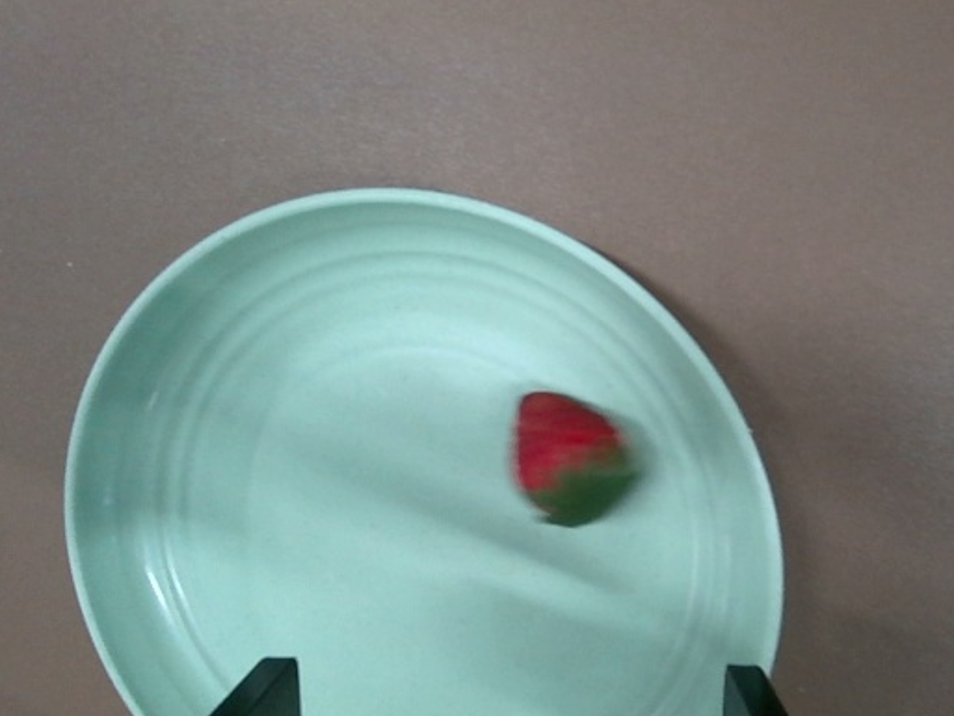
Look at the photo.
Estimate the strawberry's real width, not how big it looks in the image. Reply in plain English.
Side to side, the width of the strawberry is about 1.0 inches.
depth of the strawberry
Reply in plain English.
The strawberry appears at a camera distance of 6.7 inches.
